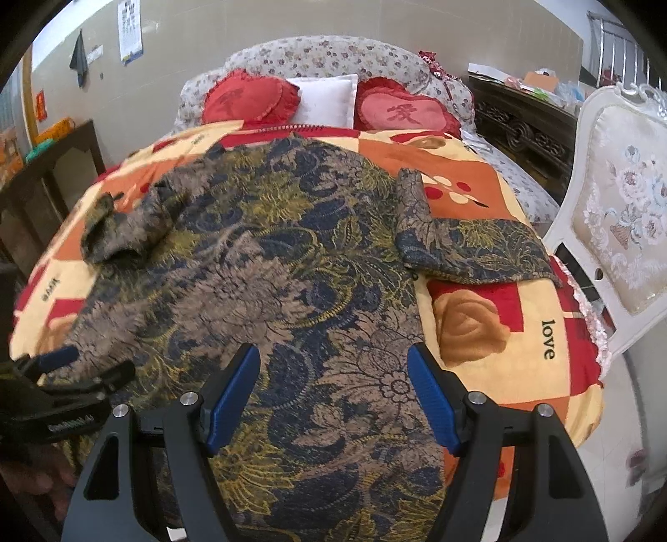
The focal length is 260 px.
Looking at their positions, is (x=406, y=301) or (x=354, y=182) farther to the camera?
(x=354, y=182)

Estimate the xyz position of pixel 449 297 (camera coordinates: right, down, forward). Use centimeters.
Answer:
(14.4, 2.3, 29.9)

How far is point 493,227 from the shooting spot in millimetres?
356

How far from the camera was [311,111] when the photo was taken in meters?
0.75

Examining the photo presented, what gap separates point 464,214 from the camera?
373 mm

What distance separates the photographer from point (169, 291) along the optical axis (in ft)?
0.81

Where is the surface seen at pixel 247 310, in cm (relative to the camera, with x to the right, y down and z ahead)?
(-8.4, 3.0, 23.7)

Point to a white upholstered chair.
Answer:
(621, 233)

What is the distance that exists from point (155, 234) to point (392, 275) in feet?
1.05

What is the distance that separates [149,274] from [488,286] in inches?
17.66

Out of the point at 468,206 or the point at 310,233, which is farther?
the point at 468,206

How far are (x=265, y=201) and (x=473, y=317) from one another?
0.32 metres

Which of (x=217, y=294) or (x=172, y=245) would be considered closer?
(x=217, y=294)

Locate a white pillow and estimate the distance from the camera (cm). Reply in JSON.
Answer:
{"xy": [327, 99], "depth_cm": 75.8}

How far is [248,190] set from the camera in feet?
1.18

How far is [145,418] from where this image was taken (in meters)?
0.06

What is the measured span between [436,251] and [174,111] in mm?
1632

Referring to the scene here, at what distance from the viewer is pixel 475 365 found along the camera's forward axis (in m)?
0.26

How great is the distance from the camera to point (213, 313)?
231mm
